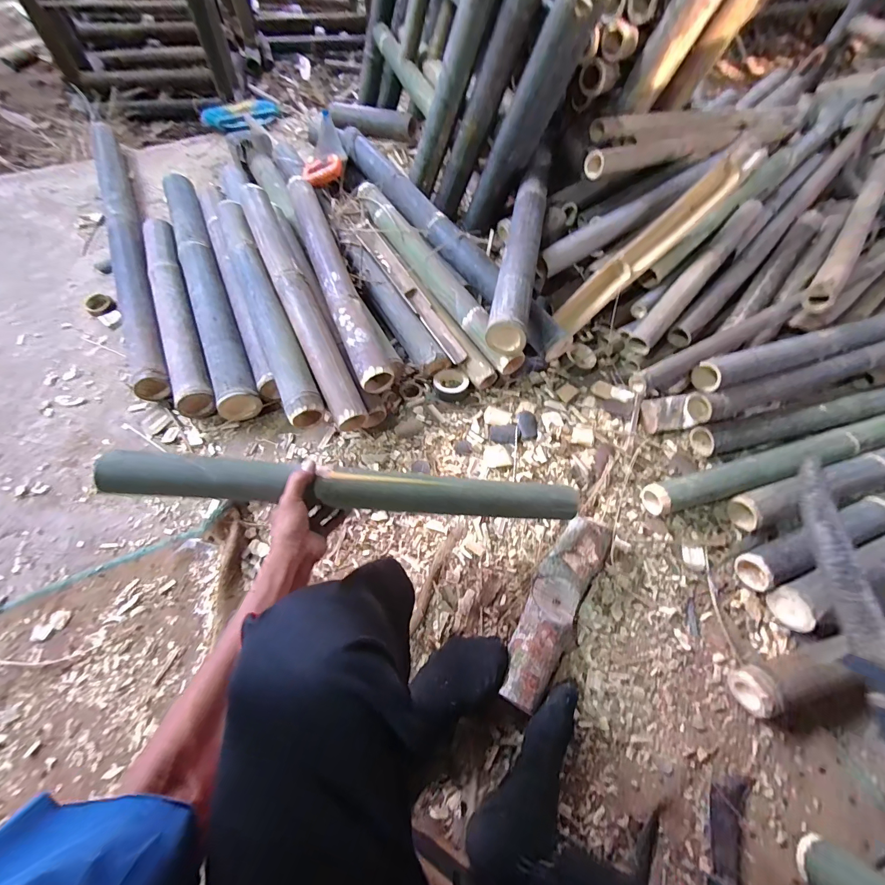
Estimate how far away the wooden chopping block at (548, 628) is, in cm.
66.0
